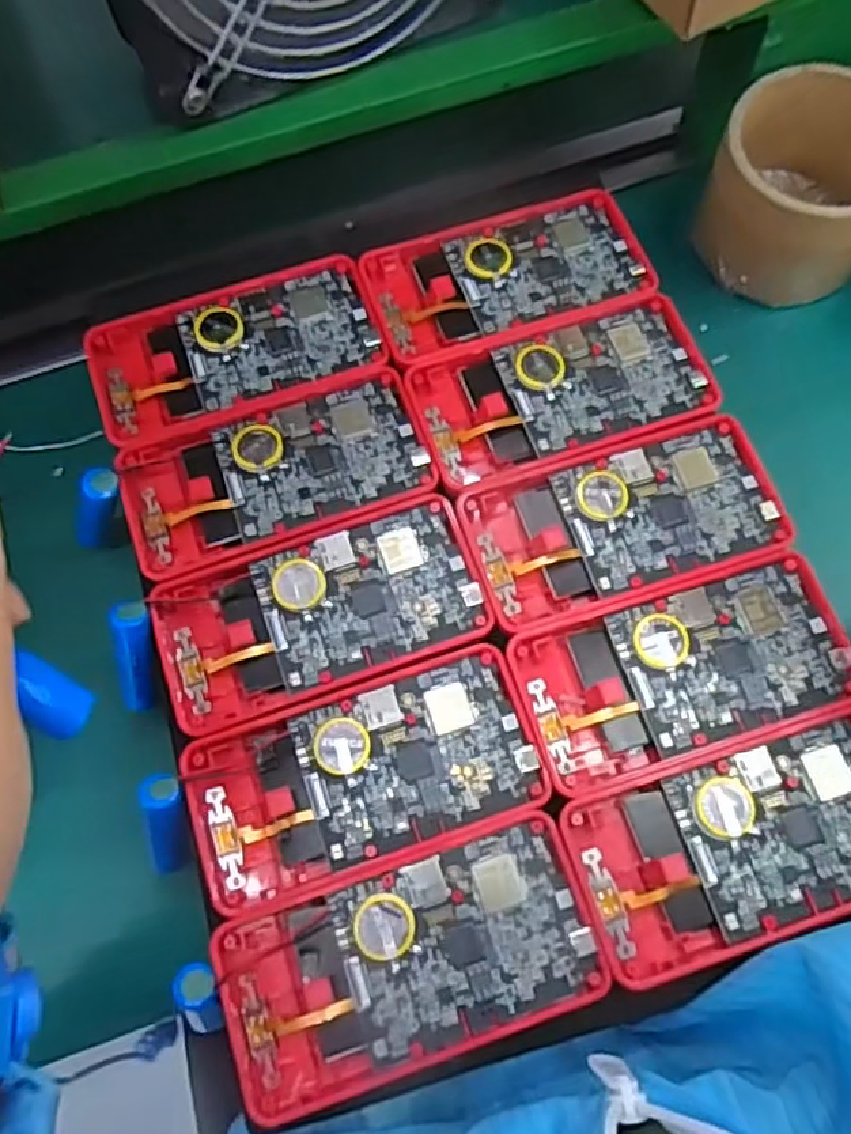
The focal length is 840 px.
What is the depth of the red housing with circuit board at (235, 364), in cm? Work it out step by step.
Edges: (94, 397), (373, 309)
Real size ≈ 12.8 cm
Size in pixels = sqrt((373 - 94)^2 + (397 - 309)^2) = 293 px
Depth = focal length * real size / size in pixels = 840 * 12.8 / 293 = 36.7 cm
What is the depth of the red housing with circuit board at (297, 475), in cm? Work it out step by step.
Edges: (126, 525), (420, 422)
Real size ≈ 12.8 cm
Size in pixels = sqrt((420 - 126)^2 + (525 - 422)^2) = 312 px
Depth = focal length * real size / size in pixels = 840 * 12.8 / 312 = 34.5 cm
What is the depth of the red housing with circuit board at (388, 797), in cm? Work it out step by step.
Edges: (194, 840), (529, 722)
Real size ≈ 12.8 cm
Size in pixels = sqrt((529 - 194)^2 + (840 - 722)^2) = 355 px
Depth = focal length * real size / size in pixels = 840 * 12.8 / 355 = 30.3 cm
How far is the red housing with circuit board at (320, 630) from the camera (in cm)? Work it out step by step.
Edges: (161, 674), (473, 558)
Real size ≈ 12.8 cm
Size in pixels = sqrt((473 - 161)^2 + (674 - 558)^2) = 333 px
Depth = focal length * real size / size in pixels = 840 * 12.8 / 333 = 32.3 cm
